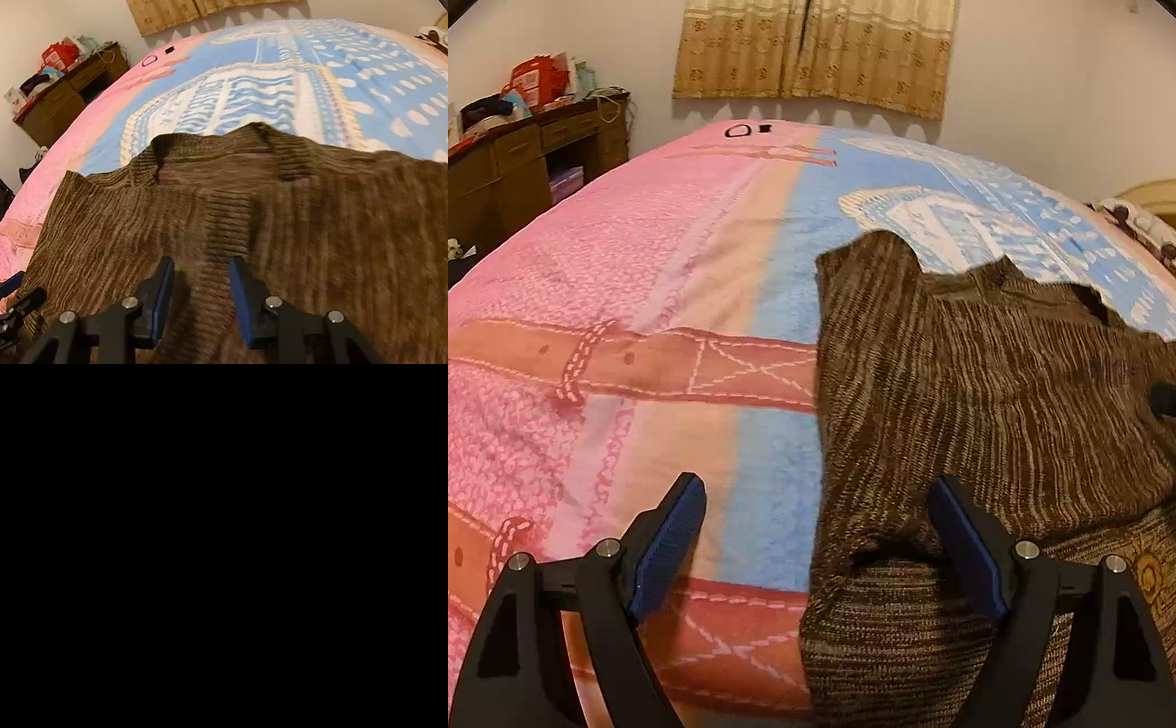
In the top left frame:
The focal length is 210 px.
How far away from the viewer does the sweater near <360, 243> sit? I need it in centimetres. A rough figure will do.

10 cm

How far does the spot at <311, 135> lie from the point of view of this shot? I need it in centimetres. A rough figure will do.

19 cm

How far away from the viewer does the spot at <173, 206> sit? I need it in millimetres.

153 mm

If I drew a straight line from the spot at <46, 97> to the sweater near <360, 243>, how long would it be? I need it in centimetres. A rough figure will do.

179 cm

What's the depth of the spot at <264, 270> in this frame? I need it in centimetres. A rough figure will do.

11 cm

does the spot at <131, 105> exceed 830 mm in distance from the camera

No

